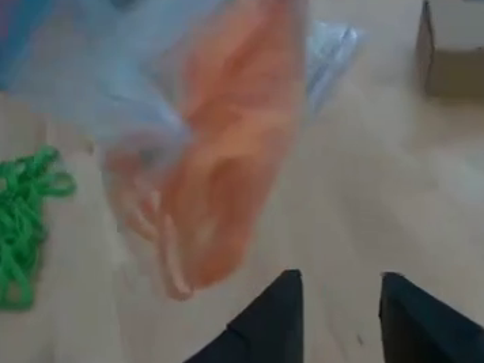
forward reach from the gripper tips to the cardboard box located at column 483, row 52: 33 cm
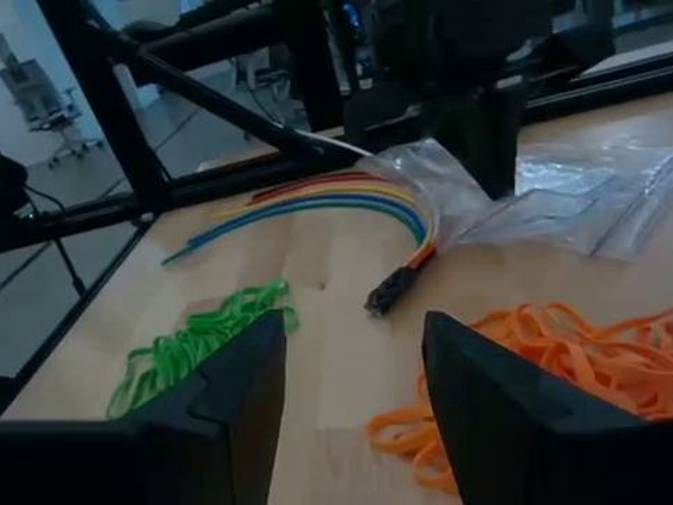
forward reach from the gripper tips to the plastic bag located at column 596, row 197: 24 cm
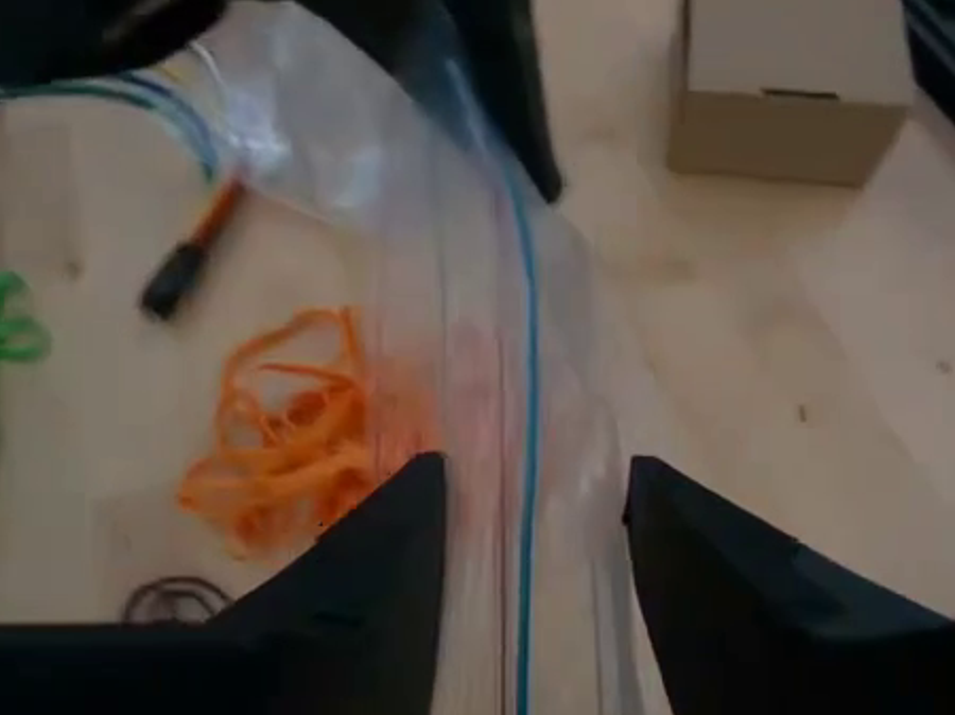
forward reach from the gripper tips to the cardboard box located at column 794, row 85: 25 cm
